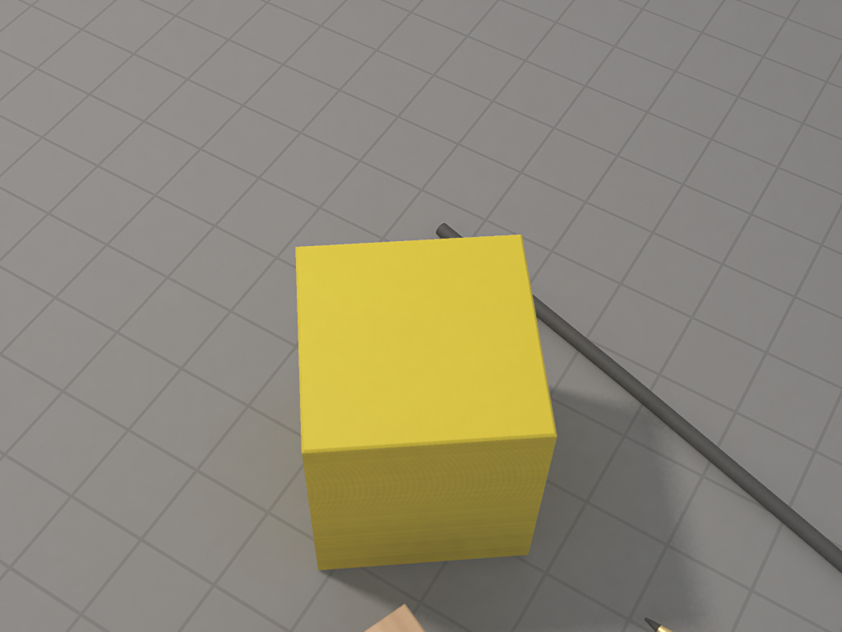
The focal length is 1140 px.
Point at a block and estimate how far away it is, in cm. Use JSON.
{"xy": [421, 400], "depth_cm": 25.5}
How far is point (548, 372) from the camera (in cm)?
33.8
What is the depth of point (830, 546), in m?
0.30
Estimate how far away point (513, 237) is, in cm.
28.2
